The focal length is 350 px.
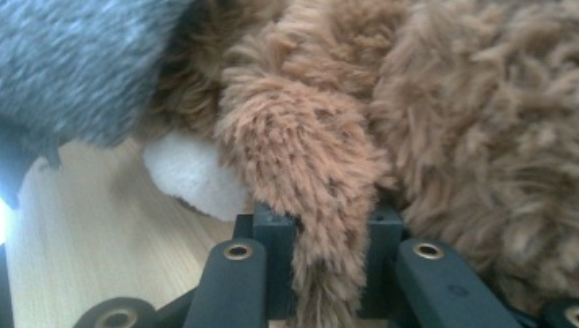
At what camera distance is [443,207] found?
0.249 ft

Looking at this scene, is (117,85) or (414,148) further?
(117,85)

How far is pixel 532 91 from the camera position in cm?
6.2

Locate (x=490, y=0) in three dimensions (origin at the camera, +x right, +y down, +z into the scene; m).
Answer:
(0.036, -0.030, 0.065)

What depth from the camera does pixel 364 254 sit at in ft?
0.257

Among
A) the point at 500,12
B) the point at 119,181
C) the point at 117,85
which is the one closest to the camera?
the point at 500,12

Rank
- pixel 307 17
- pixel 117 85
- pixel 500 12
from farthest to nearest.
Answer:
pixel 117 85, pixel 307 17, pixel 500 12

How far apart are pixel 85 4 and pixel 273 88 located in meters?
0.089

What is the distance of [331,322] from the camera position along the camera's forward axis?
7.9 centimetres

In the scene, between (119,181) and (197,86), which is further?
(119,181)

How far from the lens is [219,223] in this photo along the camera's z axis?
16.6cm

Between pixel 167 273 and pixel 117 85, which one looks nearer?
pixel 117 85

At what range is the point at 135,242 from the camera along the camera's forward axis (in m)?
0.165

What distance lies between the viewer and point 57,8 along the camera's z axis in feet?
0.406

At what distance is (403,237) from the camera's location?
0.273 ft

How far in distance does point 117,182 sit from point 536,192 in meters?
0.194

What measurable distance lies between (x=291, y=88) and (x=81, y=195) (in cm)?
16.5

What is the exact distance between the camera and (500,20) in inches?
2.53

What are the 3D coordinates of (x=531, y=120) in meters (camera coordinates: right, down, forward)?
(0.043, -0.008, 0.063)

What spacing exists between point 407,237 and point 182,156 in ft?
0.210

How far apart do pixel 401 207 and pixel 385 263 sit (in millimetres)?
14

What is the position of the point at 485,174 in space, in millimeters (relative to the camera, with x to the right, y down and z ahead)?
(38, 2, 69)
